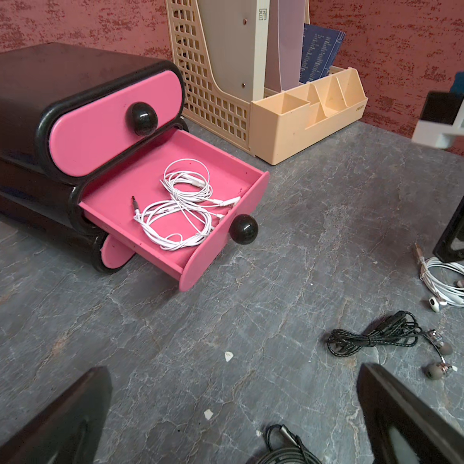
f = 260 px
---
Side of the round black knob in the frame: left.
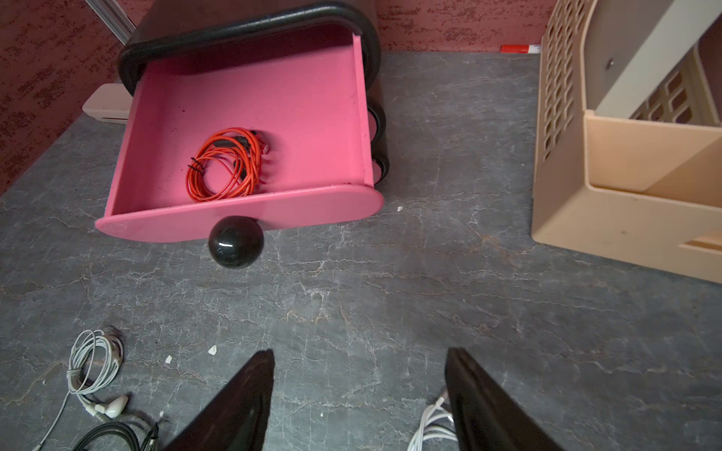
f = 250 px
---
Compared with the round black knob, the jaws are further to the right in the image.
